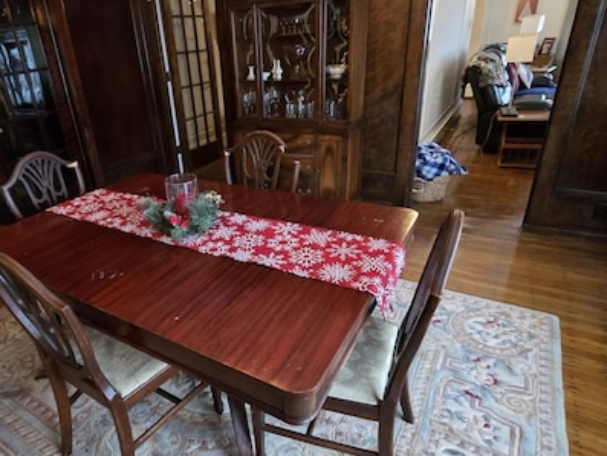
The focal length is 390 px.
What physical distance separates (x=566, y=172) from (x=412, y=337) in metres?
2.40

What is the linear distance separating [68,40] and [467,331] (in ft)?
11.3

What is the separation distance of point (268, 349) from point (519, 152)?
4530 millimetres

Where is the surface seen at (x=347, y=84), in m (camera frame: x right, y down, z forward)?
(0.28, -1.01, 2.87)

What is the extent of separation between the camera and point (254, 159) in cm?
205

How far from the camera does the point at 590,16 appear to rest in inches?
99.2

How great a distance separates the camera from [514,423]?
166 centimetres

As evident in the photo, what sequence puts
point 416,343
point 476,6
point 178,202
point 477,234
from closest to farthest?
point 416,343 < point 178,202 < point 477,234 < point 476,6

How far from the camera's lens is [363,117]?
10.3 feet

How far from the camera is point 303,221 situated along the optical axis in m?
1.55

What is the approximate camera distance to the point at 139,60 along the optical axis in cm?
351

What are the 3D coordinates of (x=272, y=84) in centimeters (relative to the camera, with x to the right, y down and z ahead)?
(-28, -114, 313)

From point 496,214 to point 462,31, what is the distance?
3.92m

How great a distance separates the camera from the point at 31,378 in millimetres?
1675

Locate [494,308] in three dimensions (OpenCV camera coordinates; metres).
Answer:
(0.96, 0.42, 2.29)

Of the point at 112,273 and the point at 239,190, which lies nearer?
the point at 112,273

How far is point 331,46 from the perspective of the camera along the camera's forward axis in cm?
294

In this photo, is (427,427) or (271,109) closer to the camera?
(427,427)

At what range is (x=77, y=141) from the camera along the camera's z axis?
313cm

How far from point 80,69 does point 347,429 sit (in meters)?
3.27

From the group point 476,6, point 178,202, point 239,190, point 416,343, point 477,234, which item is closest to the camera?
point 416,343

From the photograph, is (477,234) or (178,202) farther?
(477,234)

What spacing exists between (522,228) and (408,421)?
2.01 metres
